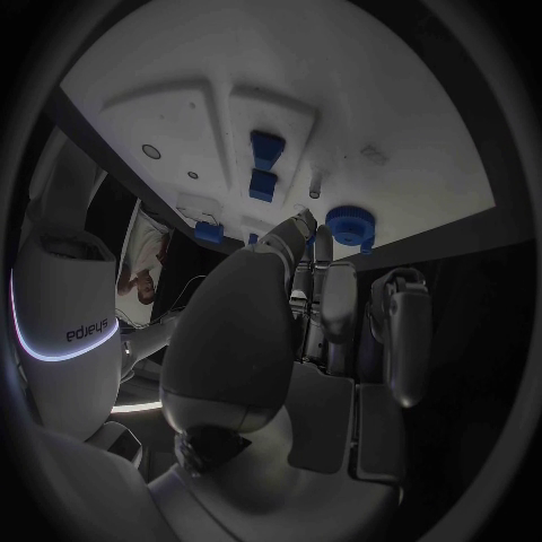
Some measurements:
When the point at column 226, row 194 and the point at column 137, row 236 are compared by camera distance, the farther is the point at column 137, row 236.
Measured from the camera, the point at column 273, row 223 sits behind the point at column 324, row 147 by 0.140 meters.
The picture puts the point at column 363, row 258 at a depth of 0.264 meters.
The point at column 393, row 162 is at a depth of 0.077 meters.
From where the picture was taken, the point at column 216, row 167 is about 0.127 meters away.
